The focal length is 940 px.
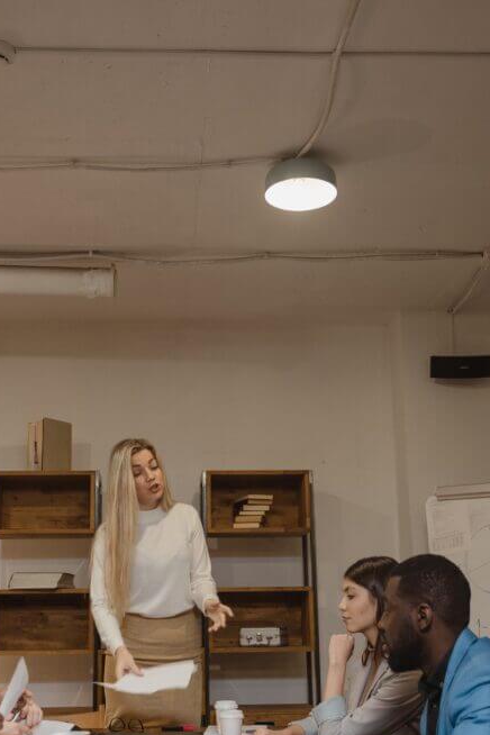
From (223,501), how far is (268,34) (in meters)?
2.97

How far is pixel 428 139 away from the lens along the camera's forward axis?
3.58 m

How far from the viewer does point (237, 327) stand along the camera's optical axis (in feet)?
18.6

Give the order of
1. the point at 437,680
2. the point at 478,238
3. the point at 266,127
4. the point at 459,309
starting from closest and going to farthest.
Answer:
1. the point at 437,680
2. the point at 266,127
3. the point at 478,238
4. the point at 459,309

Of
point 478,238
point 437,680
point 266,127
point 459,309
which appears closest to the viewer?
point 437,680

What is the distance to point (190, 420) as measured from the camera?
18.1 feet

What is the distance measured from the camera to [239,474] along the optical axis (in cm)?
507

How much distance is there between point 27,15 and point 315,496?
3397mm

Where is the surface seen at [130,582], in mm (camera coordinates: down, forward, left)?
(858, 3692, 454)

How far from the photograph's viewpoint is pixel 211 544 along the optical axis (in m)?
5.33

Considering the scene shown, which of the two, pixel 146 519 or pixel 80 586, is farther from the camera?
pixel 80 586

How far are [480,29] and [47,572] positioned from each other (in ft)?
11.4

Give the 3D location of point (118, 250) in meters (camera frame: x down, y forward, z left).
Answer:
(-0.56, 4.54, 0.61)

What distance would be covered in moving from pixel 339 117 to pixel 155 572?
1853mm

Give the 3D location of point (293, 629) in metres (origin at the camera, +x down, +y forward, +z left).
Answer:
(1.46, 5.17, -0.27)

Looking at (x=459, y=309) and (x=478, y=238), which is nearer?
(x=478, y=238)

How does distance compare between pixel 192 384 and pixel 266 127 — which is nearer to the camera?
pixel 266 127

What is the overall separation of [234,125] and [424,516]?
2683 mm

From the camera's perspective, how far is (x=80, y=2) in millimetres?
2731

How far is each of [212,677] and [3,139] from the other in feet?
10.2

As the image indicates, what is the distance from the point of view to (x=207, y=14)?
2.81m

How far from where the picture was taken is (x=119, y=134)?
3469 millimetres

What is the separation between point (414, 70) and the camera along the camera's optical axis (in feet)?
10.3
